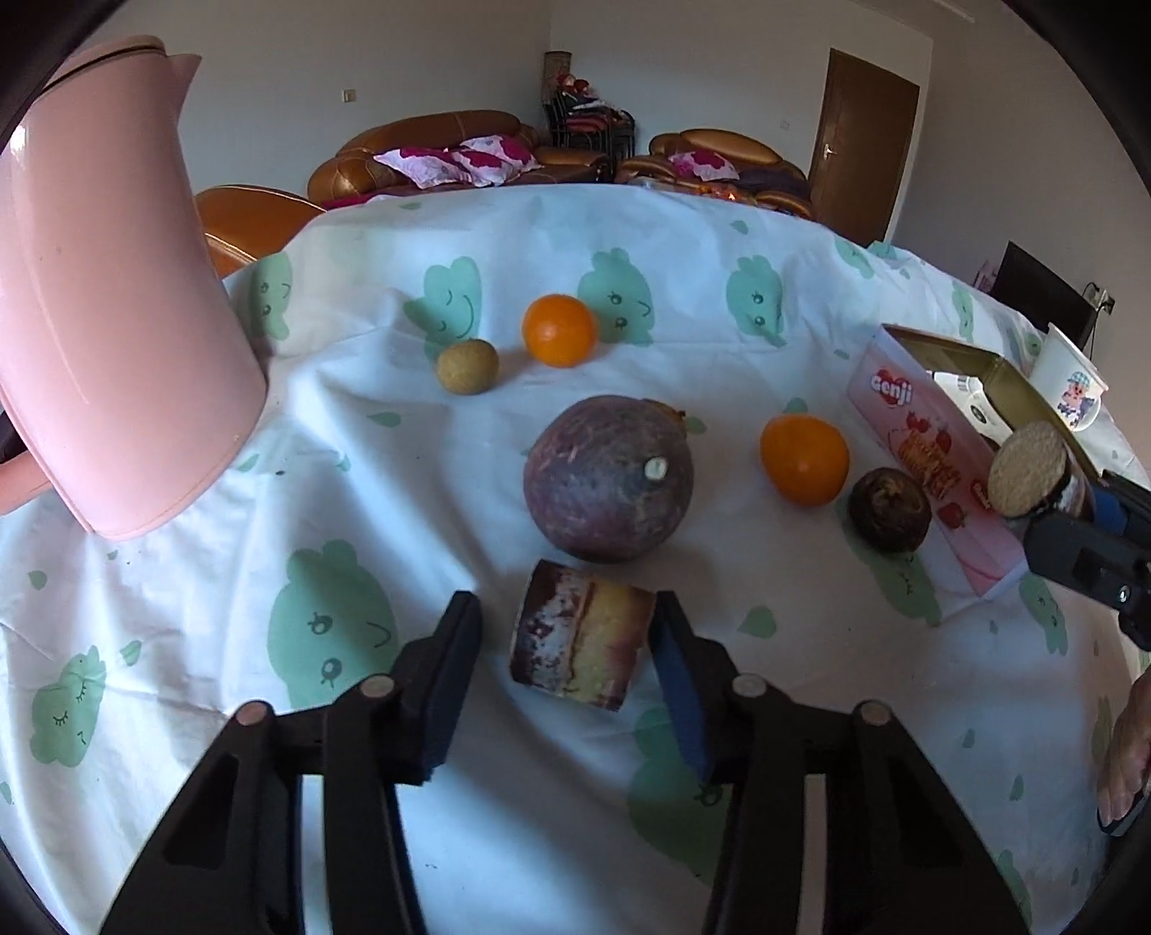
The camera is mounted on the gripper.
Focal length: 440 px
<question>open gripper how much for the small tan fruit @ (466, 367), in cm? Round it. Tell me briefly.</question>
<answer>The small tan fruit @ (466, 367) is approximately 3 cm in width.</answer>
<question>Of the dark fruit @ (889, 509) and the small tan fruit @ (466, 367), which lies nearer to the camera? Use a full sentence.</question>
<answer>Looking at the dark fruit @ (889, 509) and the small tan fruit @ (466, 367), what sits nearer the lens is the dark fruit.</answer>
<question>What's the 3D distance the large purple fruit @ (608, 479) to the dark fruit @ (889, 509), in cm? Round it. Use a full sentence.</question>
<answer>A string stretched from the large purple fruit @ (608, 479) to the dark fruit @ (889, 509) would measure 12 cm.</answer>
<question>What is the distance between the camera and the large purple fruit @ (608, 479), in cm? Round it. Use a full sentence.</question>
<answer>Relative to the camera, the large purple fruit @ (608, 479) sits at a depth of 11 cm.</answer>
